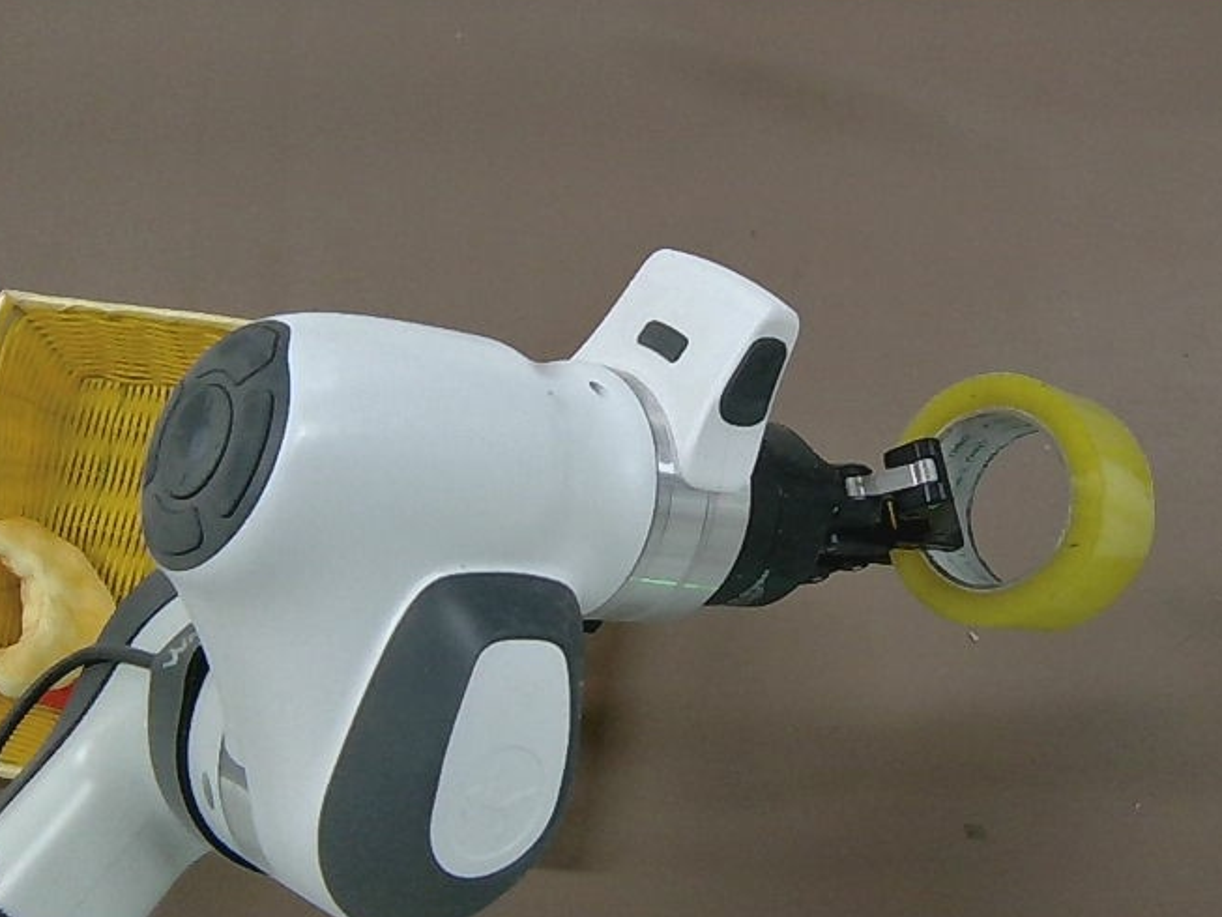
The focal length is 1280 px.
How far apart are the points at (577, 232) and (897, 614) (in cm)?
34.7
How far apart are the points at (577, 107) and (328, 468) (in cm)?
64.2
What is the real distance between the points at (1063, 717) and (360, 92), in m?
0.658
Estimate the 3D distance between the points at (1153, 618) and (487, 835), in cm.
61.0
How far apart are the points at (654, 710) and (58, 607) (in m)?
0.383
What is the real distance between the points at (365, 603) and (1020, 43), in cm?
73.6
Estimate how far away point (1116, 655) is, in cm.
86.5
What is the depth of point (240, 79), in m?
0.920
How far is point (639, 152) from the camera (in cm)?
91.7
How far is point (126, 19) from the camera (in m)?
0.925
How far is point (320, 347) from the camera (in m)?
0.346
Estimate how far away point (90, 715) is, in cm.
42.4
